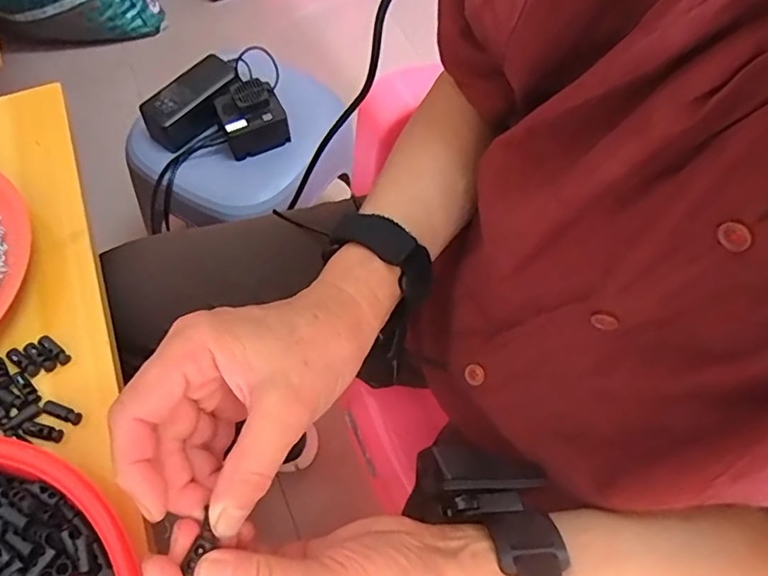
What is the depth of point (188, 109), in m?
0.665
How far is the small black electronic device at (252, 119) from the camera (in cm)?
67.3
